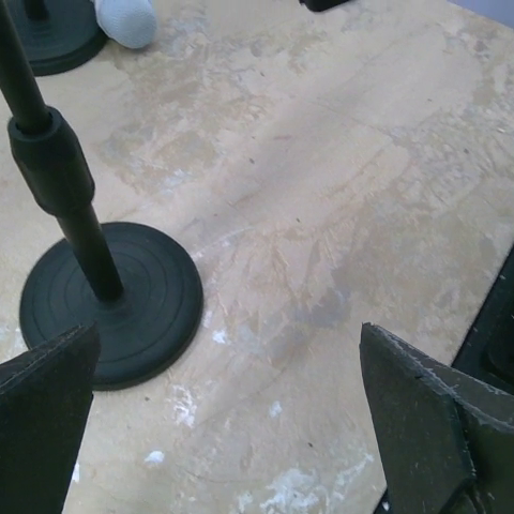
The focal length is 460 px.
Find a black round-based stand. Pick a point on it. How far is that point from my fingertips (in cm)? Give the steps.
Where the fingertips would meet: at (228, 336), depth ~ 14.8 cm
Black round-based stand: at (147, 323), depth ~ 26.9 cm
Ahead = object depth - fingertip depth = 26.9 - 14.8 = 12.1 cm
Right of the fingertips ~ -5.4 cm
Down from the fingertips ~ 1.3 cm
Distance = sqrt(ahead**2 + right**2 + down**2) = sqrt(12.1**2 + (-5.4)**2 + 1.3**2) = 13.3 cm
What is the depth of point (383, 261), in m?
0.316
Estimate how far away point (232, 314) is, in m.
0.290
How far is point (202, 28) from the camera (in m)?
0.438
